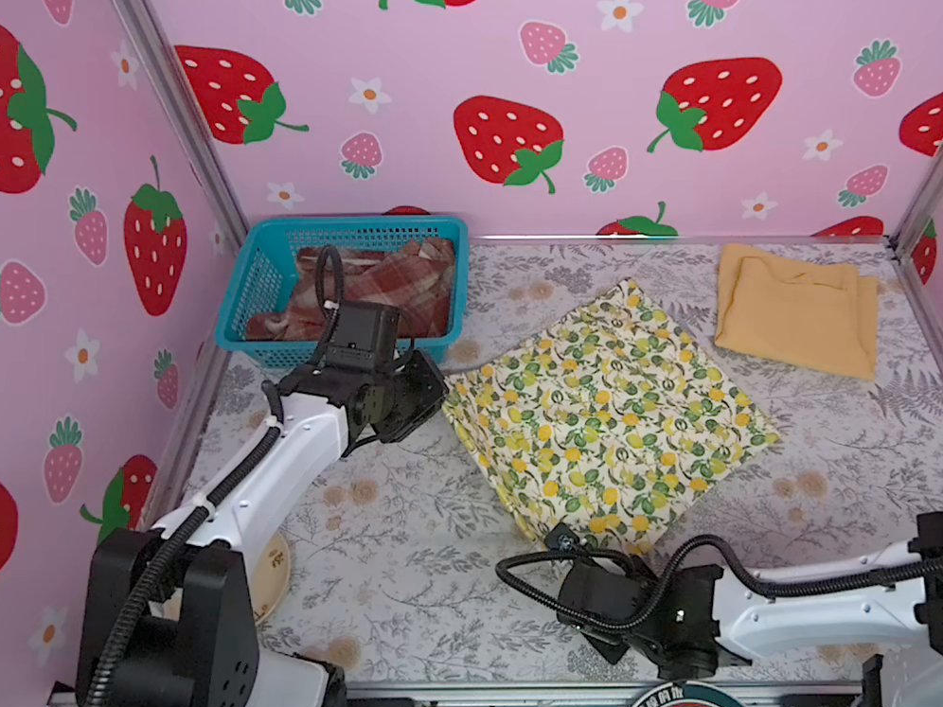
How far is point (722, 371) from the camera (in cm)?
106.2
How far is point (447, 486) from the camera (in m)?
0.948
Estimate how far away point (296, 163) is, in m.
1.138
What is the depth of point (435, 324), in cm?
109.3
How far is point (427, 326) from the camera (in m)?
1.091
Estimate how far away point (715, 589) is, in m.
0.592
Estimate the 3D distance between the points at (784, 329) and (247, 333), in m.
0.832
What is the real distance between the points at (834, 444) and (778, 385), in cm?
11.5
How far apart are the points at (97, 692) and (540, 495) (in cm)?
61.0
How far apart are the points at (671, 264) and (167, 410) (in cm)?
84.2
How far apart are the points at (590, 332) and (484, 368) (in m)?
0.180
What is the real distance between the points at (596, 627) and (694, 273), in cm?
71.2
